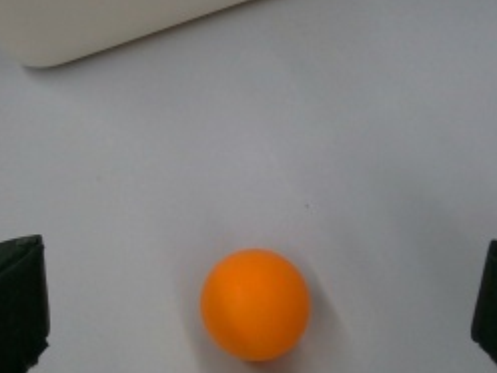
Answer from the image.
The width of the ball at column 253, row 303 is 3.9 cm.
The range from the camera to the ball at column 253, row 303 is 14.6 cm.
